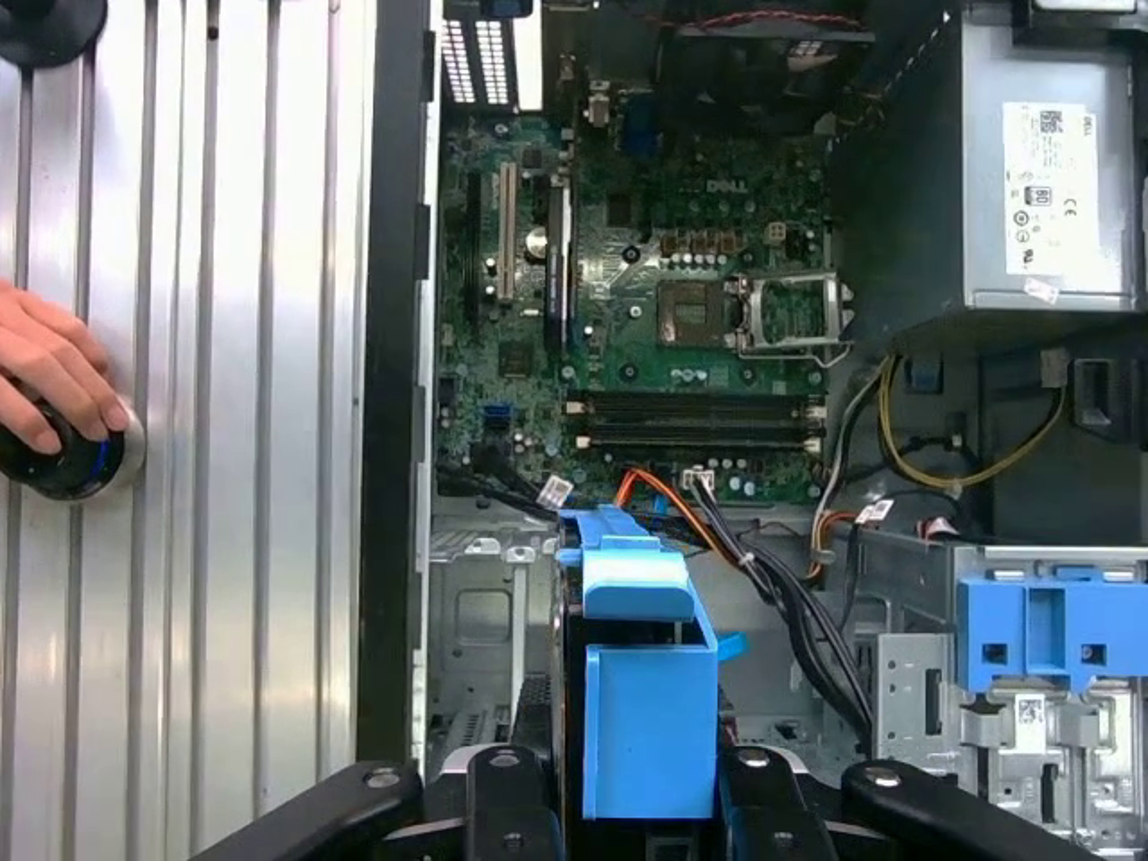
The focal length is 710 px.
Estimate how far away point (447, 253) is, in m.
0.448
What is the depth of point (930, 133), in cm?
34.2
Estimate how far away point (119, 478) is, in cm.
44.5
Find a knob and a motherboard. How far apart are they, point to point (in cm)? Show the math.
Knob: at (45, 34), depth ≈ 45.8 cm
Motherboard: at (639, 305), depth ≈ 45.1 cm
Difference across the image ≈ 42.4 cm
Depth difference = 45.8 − 45.1 = 0.7 cm
Total distance = √(difference across the image² + depth difference²) = √(42.4² + 0.7²) = 42.4 cm
